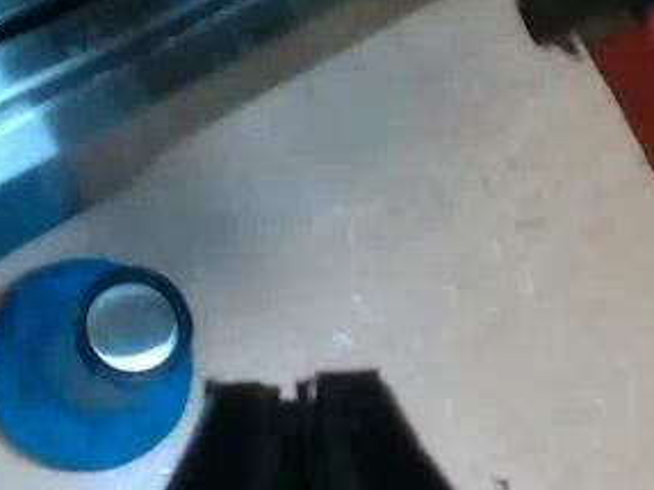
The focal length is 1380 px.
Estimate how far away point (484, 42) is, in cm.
38.9
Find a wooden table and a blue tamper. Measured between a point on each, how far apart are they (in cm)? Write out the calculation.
Wooden table: pixel (472, 283), depth ~ 36.9 cm
Blue tamper: pixel (85, 361), depth ~ 26.8 cm
Offset across the image ~ 9.1 cm
Depth offset = 36.9 - 26.8 = 10.1 cm
Straight-line distance = sqrt(offset across the image**2 + depth offset**2) = sqrt(9.1**2 + 10.1**2) = 13.6 cm
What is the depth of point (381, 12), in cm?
34.6
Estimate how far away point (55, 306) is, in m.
0.32
